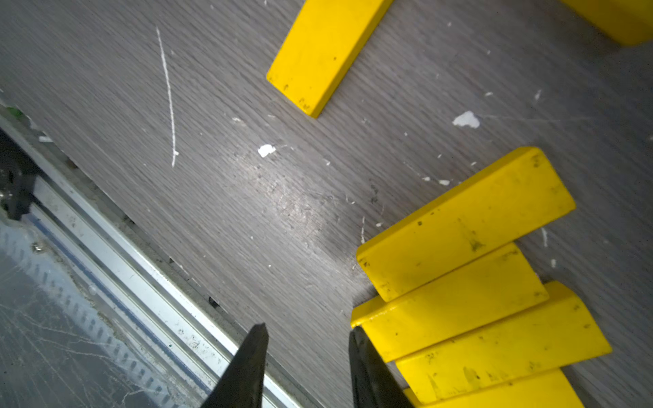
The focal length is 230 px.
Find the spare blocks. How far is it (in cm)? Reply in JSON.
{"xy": [456, 303], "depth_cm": 11.3}
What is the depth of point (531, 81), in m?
0.098
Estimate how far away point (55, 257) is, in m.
0.215
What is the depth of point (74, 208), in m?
0.202
